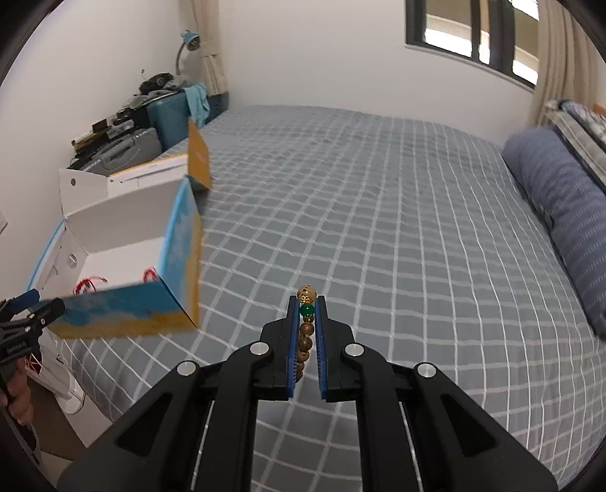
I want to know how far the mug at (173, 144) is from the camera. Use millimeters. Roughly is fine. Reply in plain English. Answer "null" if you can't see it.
null
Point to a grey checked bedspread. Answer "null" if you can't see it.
(378, 211)
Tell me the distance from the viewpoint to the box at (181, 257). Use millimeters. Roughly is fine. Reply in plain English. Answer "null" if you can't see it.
About 282 mm from the camera.
